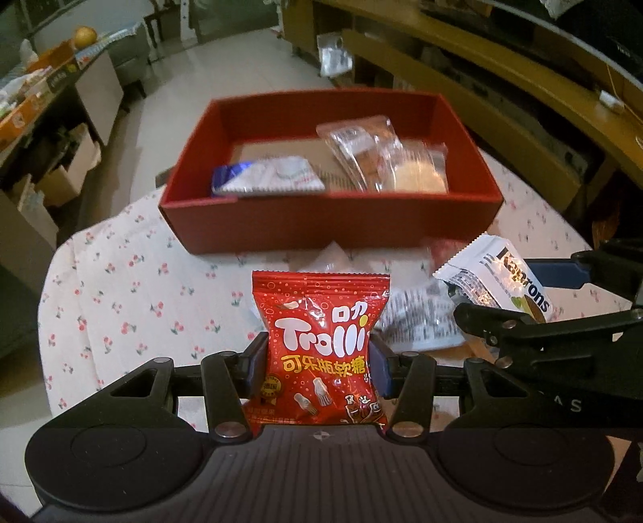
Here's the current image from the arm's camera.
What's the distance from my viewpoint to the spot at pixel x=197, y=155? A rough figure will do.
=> 272 mm
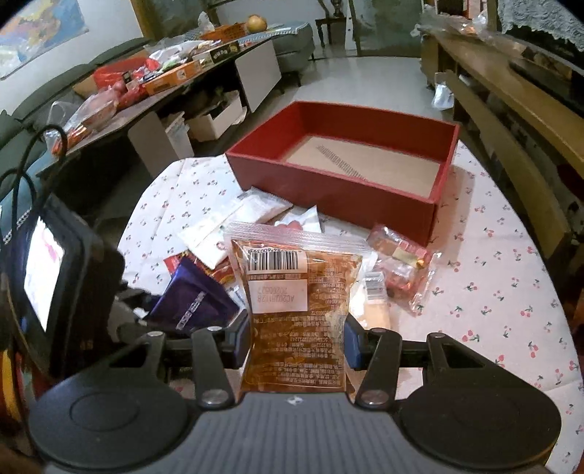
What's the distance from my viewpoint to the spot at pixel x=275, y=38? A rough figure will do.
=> 1247 mm
